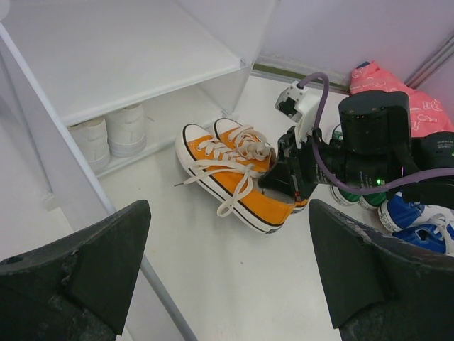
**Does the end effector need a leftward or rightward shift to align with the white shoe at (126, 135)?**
The answer is left.

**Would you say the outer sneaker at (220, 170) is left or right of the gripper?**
Left, that's it.

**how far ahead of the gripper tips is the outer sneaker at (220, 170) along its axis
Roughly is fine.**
Approximately 20cm.

